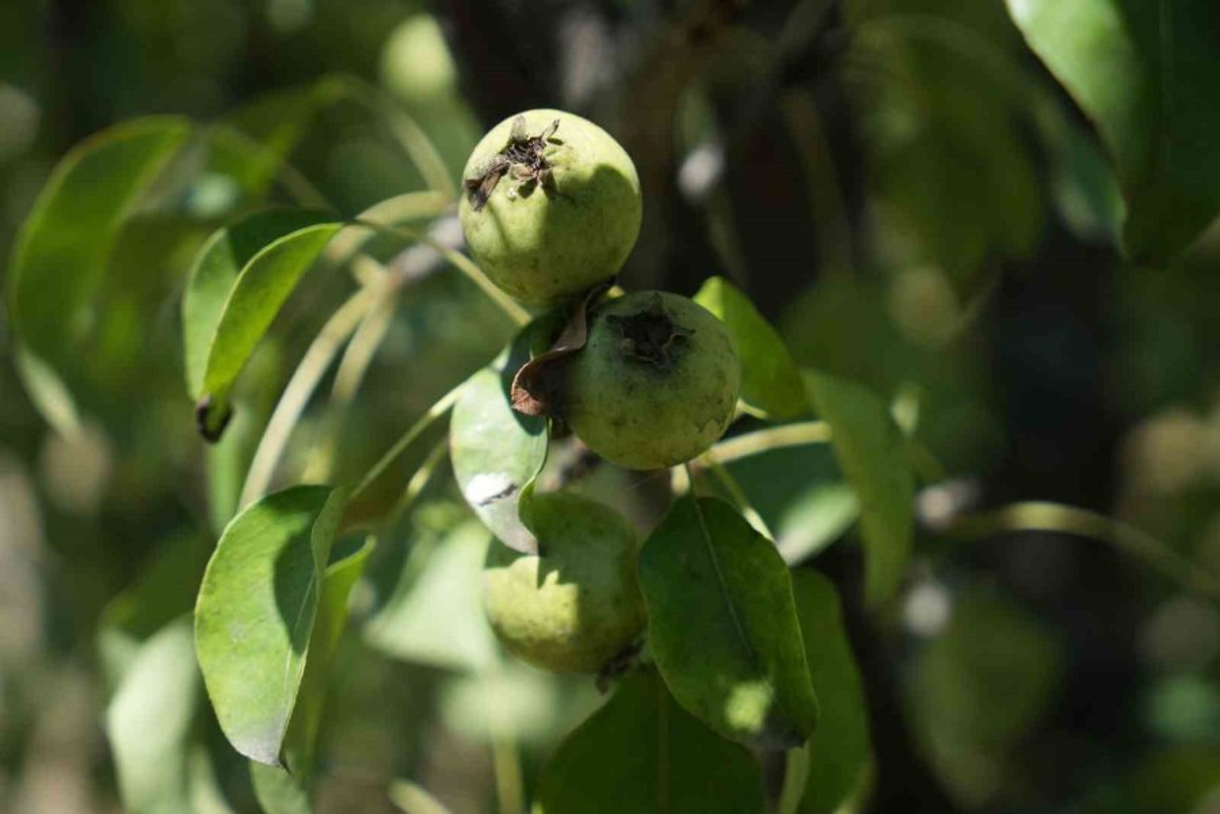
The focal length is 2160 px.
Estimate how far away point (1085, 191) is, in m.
0.512
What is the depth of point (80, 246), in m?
0.479
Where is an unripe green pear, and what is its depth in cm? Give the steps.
Location: (549, 206)
Edge pixels: (546, 110), (553, 304)
Span in the image = sqrt((553 - 546)^2 + (304 - 110)^2) = 194 px
Physical span ≈ 3.2 cm
Distance = focal length * physical span / span in the image = 2160 * 3.2 / 194 = 35.6 cm
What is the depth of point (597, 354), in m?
0.348
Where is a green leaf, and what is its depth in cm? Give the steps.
Location: (263, 613)
Edge pixels: (236, 749), (290, 489)
Span in the image = sqrt((290 - 236)^2 + (749 - 489)^2) = 266 px
Physical span ≈ 4.4 cm
Distance = focal length * physical span / span in the image = 2160 * 4.4 / 266 = 35.7 cm
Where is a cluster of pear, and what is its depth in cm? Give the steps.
Location: (610, 383)
Edge pixels: (570, 114), (602, 668)
Span in the image = sqrt((602 - 570)^2 + (668 - 114)^2) = 555 px
Physical span ≈ 9.0 cm
Distance = focal length * physical span / span in the image = 2160 * 9.0 / 555 = 35.0 cm
